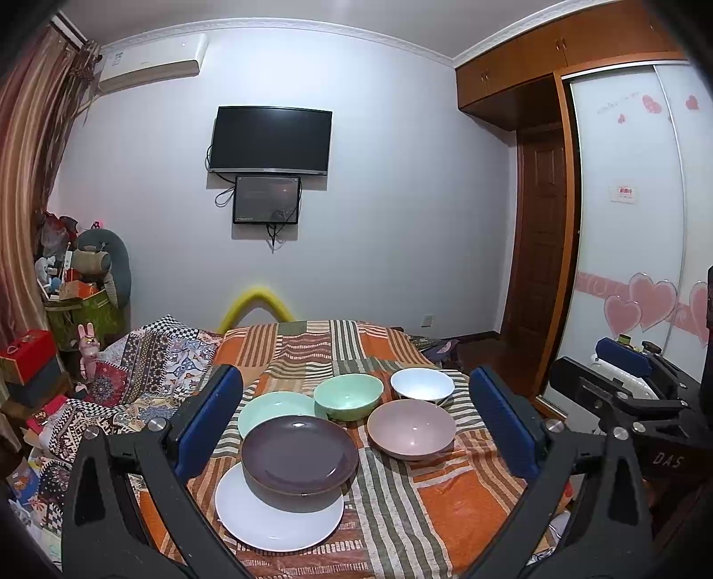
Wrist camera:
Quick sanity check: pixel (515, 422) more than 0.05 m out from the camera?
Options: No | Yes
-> Yes
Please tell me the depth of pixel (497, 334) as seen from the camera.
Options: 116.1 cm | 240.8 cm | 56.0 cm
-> 240.8 cm
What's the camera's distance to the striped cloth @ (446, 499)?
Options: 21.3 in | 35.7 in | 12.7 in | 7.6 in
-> 12.7 in
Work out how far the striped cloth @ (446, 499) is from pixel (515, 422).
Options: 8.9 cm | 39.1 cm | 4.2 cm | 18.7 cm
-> 39.1 cm
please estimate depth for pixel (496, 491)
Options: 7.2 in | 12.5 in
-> 12.5 in
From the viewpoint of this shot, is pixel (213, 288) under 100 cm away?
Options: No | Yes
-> No
